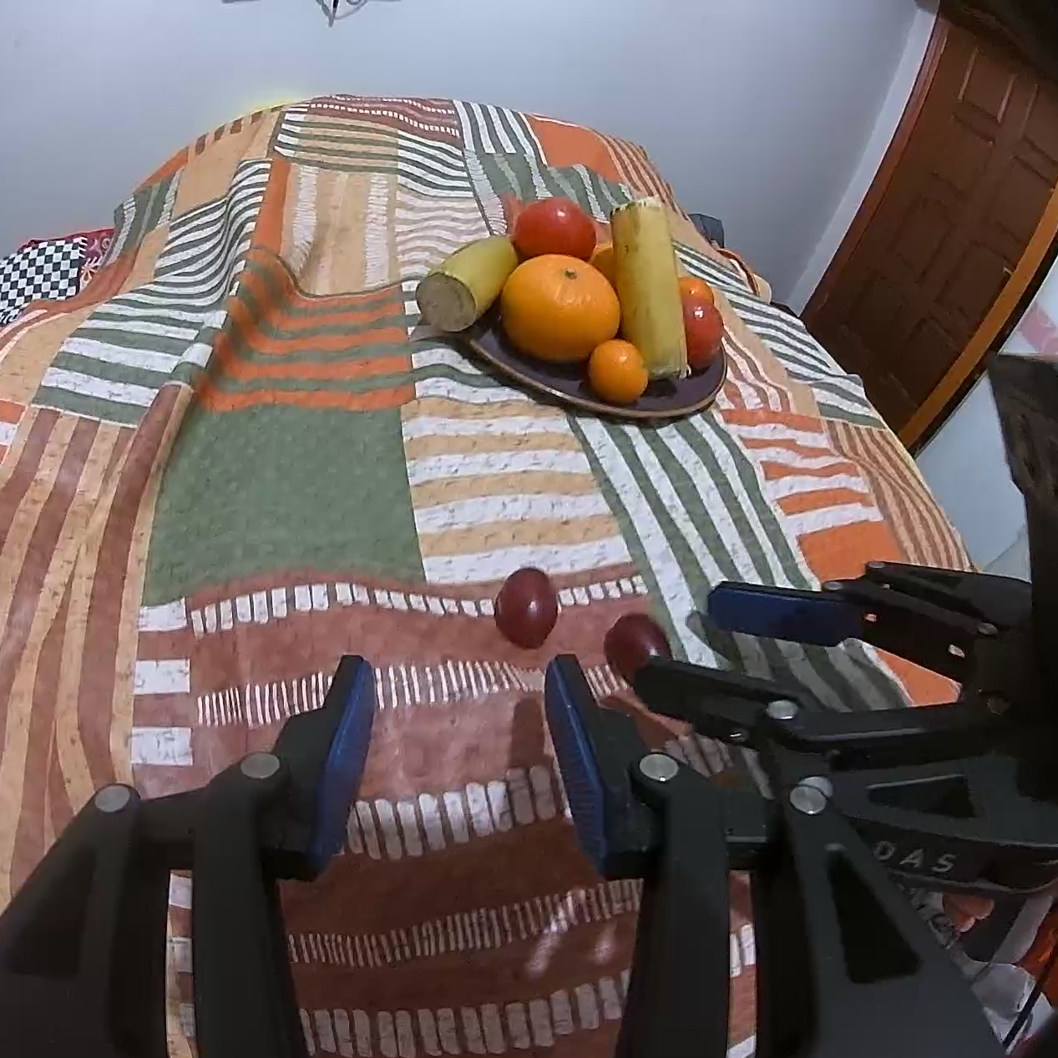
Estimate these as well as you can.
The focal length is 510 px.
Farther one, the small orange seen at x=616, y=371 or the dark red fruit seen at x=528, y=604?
The farther one is the small orange.
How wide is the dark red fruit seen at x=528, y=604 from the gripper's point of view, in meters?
Something like 0.02 meters.
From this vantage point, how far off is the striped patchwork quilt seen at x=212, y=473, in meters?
It's roughly 0.20 meters from the lens.
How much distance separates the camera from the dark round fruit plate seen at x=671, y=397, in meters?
The camera is 0.28 meters from the dark round fruit plate seen at x=671, y=397.
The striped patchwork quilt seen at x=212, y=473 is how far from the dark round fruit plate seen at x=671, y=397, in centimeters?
Just about 25 centimeters.
